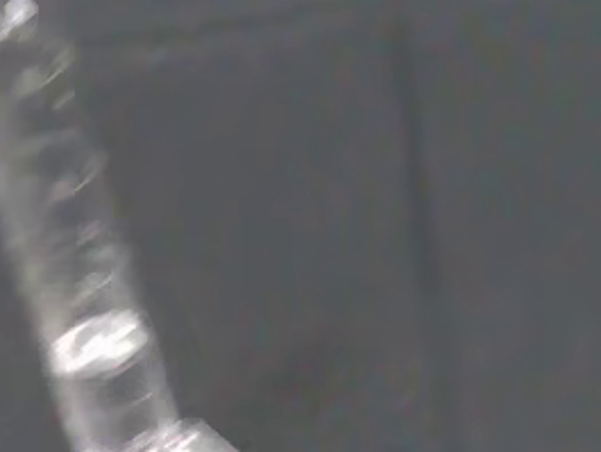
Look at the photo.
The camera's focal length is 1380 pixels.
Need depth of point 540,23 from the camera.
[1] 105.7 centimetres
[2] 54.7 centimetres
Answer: [2]
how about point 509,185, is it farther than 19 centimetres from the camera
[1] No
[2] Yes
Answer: [2]
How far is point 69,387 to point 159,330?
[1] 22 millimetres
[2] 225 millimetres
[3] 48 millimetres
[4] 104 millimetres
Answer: [4]
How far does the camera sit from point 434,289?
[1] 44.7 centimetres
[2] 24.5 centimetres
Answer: [1]
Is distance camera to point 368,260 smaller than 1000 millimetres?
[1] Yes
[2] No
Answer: [1]
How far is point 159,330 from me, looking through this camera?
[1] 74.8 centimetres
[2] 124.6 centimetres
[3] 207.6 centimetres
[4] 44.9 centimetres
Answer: [4]
